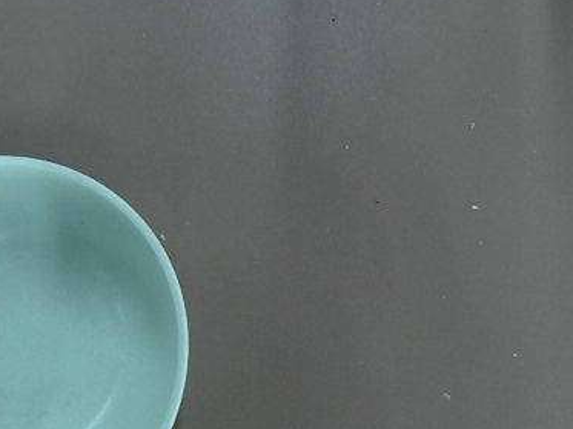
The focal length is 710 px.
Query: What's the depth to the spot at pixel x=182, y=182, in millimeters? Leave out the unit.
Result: 306
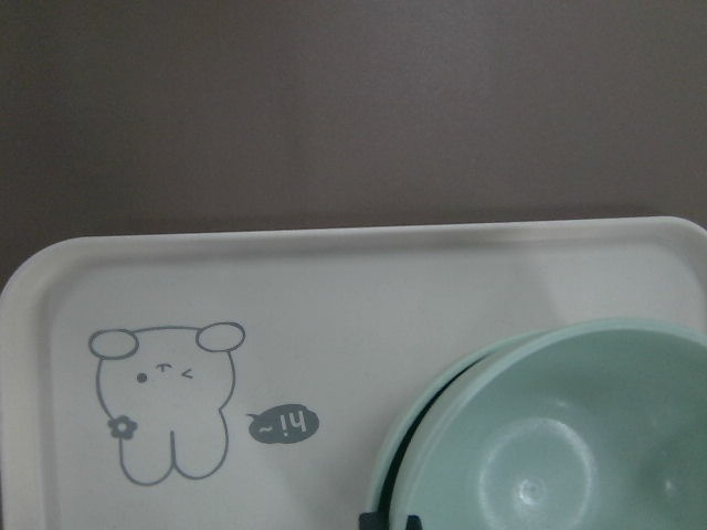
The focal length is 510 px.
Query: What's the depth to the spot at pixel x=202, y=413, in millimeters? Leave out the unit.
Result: 204
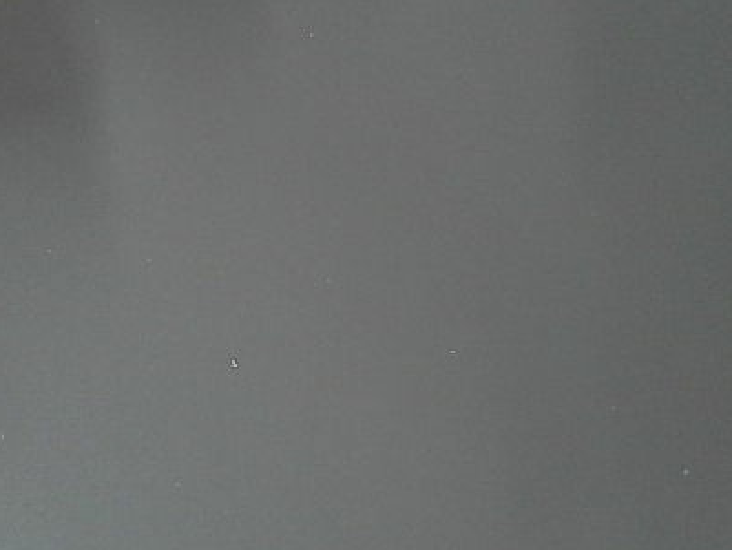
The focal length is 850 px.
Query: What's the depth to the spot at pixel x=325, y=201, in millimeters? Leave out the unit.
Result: 347
